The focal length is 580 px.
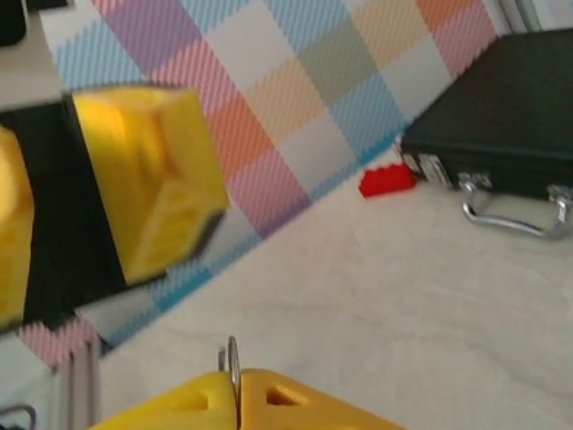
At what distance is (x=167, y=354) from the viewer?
66.7cm

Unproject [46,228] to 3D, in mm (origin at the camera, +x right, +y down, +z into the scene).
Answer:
(-74, 4, 171)

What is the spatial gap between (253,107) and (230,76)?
5.1 centimetres

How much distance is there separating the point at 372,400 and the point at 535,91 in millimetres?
329

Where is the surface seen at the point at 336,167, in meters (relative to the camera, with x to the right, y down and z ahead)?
(0.070, -0.068, 0.820)

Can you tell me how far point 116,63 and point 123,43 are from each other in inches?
1.02

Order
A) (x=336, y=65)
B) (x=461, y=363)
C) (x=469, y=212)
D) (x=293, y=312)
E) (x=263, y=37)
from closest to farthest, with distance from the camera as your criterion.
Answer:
(x=461, y=363) < (x=469, y=212) < (x=293, y=312) < (x=263, y=37) < (x=336, y=65)

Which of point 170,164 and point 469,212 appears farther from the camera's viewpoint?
point 469,212

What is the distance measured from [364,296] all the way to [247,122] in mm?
296

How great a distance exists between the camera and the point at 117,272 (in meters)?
0.177

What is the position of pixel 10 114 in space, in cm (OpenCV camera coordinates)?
(-8.6, -3.1, 17.1)

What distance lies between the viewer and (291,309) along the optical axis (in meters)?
0.617

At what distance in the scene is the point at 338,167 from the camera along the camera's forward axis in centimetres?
82.1

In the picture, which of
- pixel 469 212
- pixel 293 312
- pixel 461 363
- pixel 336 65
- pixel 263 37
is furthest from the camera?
pixel 336 65

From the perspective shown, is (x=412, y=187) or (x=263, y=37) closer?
(x=412, y=187)

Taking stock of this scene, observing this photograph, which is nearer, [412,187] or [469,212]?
[469,212]

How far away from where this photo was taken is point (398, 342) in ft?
1.666

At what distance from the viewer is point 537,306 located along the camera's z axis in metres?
0.466

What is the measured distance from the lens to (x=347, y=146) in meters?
0.815

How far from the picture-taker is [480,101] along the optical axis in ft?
1.987

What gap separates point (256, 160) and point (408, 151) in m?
0.224

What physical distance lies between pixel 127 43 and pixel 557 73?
46.4cm

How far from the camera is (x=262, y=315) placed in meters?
0.633
